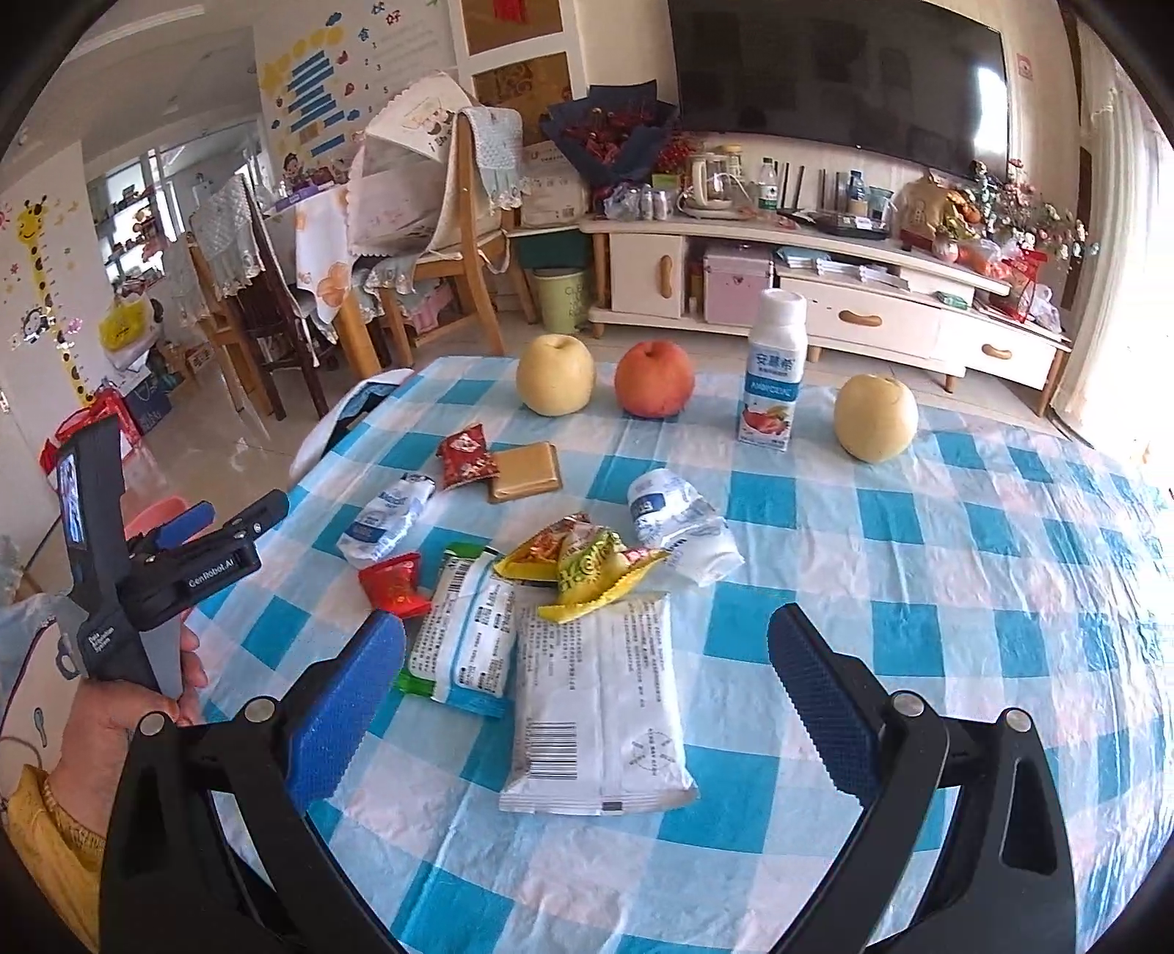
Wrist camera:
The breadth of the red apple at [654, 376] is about 0.074 m.
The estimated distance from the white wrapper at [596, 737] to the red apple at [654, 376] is 0.299 m.
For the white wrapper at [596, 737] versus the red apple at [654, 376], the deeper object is the red apple.
